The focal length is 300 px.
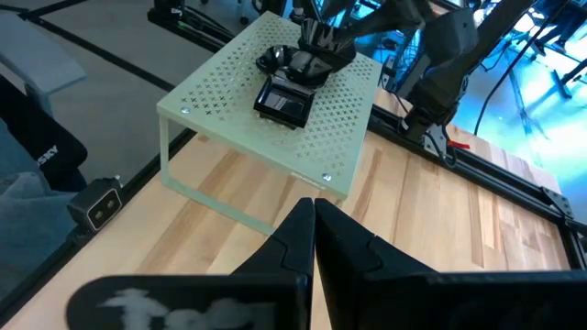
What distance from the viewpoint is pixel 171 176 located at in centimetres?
44.2

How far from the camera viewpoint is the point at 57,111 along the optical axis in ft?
4.81

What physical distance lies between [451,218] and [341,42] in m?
0.38

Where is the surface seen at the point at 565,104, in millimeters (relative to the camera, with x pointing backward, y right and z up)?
(-3422, 3181, 672)

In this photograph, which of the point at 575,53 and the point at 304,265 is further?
the point at 575,53

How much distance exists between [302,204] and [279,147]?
0.769ft

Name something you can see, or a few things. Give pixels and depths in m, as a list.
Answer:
- black mini shaped plates (285, 103): 0.350 m

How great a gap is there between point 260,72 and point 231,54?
4.9 centimetres

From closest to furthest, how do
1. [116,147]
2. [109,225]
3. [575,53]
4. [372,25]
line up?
1. [372,25]
2. [109,225]
3. [116,147]
4. [575,53]

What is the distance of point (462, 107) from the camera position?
267.1 cm

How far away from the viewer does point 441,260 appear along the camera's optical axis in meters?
0.48

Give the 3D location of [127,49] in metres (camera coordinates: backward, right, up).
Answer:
(-1.927, -1.073, 0.743)

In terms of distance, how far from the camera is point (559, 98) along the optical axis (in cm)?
350.4

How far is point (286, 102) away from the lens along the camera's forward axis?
1.155ft

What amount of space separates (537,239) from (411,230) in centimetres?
29.0

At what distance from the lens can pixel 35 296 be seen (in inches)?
12.13

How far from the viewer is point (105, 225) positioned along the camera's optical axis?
371mm

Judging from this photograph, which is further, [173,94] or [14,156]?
[14,156]
